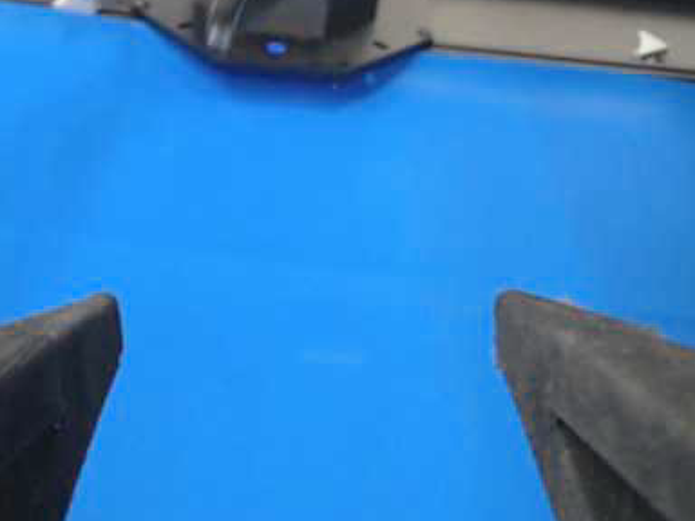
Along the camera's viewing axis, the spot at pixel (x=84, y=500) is 47 centimetres out.
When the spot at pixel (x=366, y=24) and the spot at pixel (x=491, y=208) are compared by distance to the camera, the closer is the spot at pixel (x=491, y=208).
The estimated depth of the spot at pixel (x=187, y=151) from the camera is 66 centimetres.
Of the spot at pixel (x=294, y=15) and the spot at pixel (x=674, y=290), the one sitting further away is the spot at pixel (x=294, y=15).
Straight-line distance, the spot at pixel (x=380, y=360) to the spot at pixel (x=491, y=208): 14 centimetres.
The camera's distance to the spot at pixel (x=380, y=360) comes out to 56 centimetres.
